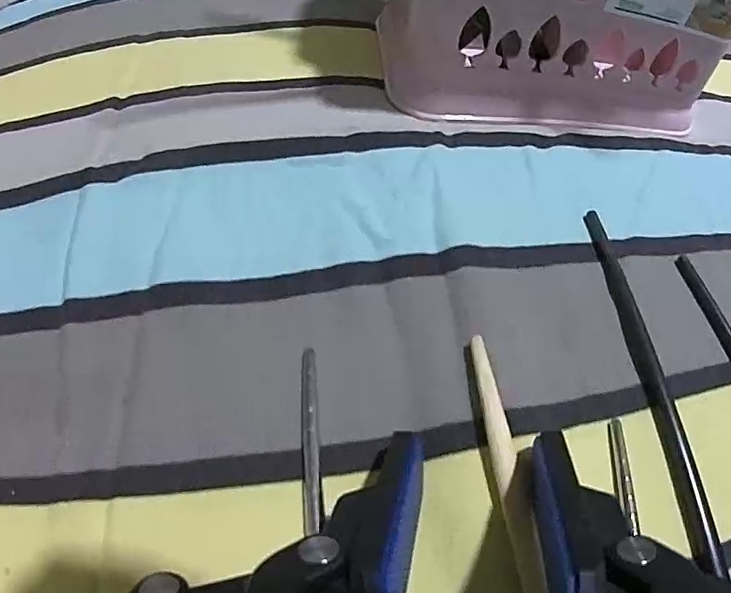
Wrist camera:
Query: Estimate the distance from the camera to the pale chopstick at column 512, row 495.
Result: Its depth is about 4.6 inches.
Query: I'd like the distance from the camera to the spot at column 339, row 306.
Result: I'd say 5.7 inches.
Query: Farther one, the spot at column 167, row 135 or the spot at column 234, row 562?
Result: The spot at column 167, row 135 sits farther back.
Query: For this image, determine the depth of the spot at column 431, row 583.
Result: Somewhere near 4.2 inches.
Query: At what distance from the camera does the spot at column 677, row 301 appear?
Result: It's roughly 5.9 inches from the lens.
